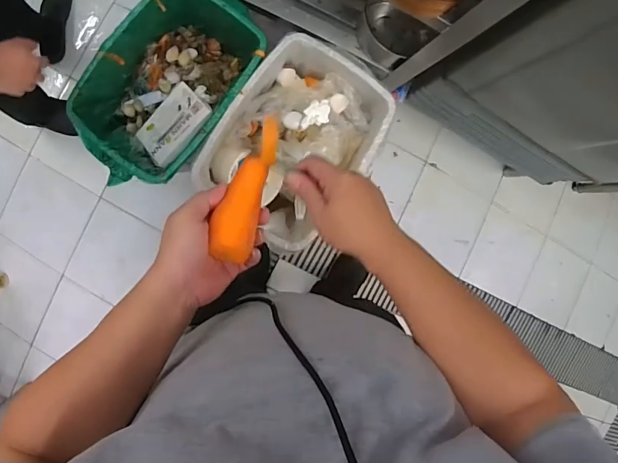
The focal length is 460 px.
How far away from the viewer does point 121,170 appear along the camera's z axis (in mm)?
891

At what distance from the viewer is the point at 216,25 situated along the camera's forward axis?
3.405 feet

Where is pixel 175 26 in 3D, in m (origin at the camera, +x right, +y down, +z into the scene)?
(-0.316, -0.489, 0.993)

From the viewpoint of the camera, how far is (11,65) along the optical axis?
58.8cm

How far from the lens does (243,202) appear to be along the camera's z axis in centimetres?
47.3

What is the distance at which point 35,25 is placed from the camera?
1.231 m

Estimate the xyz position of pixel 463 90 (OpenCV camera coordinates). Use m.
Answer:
(0.363, -0.308, 0.985)

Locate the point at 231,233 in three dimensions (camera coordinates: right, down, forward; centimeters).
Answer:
(-7.7, 0.2, 46.0)

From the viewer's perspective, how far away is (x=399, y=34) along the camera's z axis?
0.968 metres

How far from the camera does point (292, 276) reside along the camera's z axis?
1459mm

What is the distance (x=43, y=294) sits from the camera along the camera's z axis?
1375 mm

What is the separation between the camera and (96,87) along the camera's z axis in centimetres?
87.3
